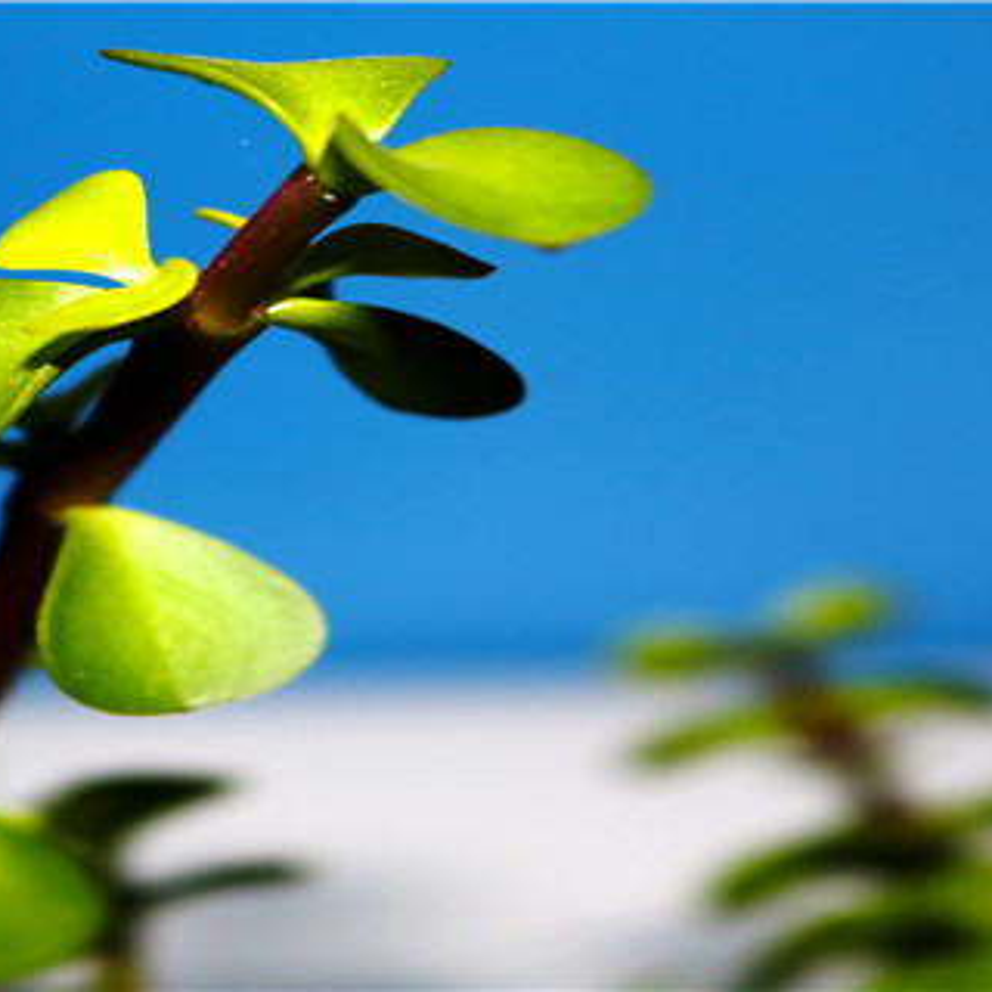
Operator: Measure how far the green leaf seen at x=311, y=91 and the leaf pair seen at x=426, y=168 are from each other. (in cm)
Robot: 0.9 centimeters
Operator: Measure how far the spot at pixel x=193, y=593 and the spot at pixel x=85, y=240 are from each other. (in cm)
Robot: 1.8 centimeters
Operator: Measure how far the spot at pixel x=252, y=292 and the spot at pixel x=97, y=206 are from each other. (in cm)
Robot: 1.2 centimeters
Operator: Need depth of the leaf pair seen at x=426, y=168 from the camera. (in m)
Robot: 0.105 meters
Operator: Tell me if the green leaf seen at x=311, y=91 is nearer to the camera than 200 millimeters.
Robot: Yes
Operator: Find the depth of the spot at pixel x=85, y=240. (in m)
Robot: 0.120 meters
